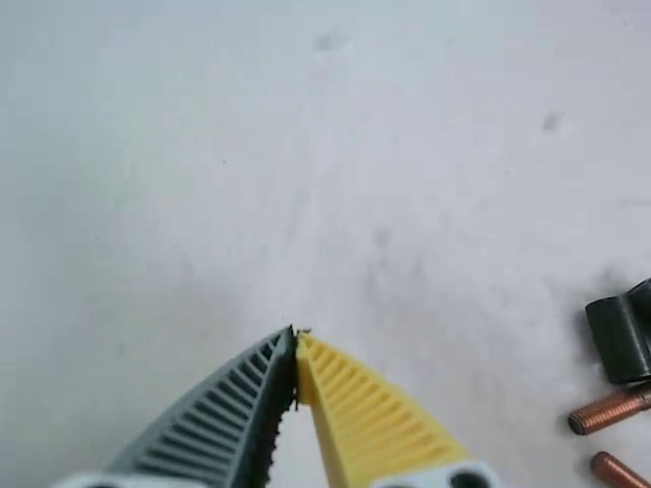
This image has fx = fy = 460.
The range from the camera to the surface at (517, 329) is 21.7 centimetres.
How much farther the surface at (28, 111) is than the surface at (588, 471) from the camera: 9.5 centimetres.
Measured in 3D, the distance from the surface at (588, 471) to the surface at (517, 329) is 6.4 centimetres.
